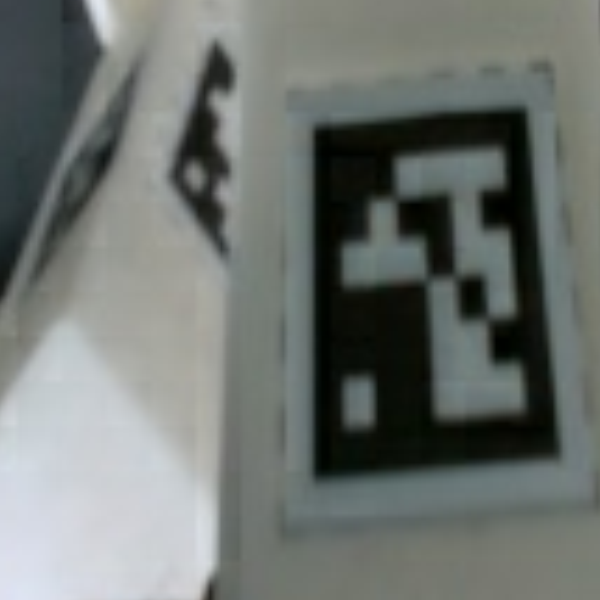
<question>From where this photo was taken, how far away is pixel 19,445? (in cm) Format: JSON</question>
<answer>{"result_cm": 12.5}</answer>
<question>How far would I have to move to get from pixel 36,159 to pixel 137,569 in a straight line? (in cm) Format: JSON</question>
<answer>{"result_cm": 10.1}</answer>
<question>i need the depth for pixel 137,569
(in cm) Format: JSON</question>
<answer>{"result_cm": 13.2}</answer>
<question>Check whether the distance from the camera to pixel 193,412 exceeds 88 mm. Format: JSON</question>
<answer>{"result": true}</answer>
